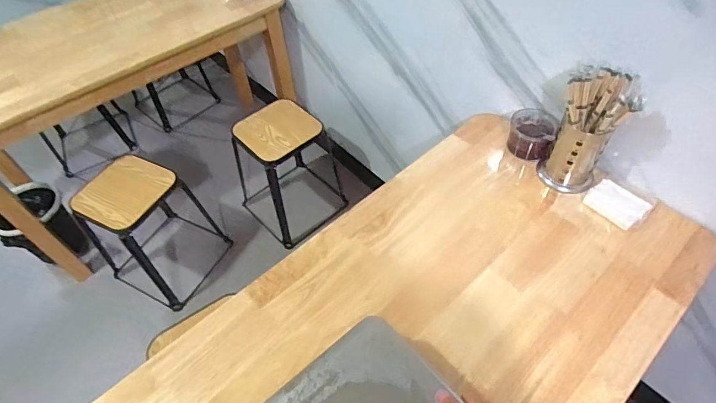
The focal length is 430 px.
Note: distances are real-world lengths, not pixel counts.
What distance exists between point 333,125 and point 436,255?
1.24 meters

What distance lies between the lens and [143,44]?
5.099 ft

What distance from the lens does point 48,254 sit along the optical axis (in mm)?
1753

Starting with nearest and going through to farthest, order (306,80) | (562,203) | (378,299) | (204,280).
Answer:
1. (378,299)
2. (562,203)
3. (204,280)
4. (306,80)

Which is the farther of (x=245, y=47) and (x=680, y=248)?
(x=245, y=47)

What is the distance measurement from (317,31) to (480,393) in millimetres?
1439

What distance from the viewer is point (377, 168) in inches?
74.38

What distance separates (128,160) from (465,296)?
131.0 centimetres

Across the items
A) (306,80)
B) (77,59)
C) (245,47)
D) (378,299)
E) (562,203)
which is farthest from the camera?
(245,47)

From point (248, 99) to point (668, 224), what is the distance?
2155 mm

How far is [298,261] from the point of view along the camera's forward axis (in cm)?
88.3

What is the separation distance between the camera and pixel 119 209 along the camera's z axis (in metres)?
1.42

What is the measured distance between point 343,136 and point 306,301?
1268mm

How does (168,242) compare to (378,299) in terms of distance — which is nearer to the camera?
(378,299)

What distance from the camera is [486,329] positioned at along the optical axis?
77.2 centimetres

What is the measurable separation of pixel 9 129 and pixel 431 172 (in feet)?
4.07

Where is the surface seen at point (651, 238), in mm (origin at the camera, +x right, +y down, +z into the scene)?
(595, 74, 876)

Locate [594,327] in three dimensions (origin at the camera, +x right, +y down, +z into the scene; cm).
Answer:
(41.9, 22.3, 76.4)

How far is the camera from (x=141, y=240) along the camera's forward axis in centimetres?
178.4

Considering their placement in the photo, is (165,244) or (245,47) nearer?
(165,244)

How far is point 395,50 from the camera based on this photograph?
56.17 inches

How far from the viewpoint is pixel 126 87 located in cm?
147.5

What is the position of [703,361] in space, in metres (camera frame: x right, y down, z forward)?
(0.894, 0.414, 1.120)
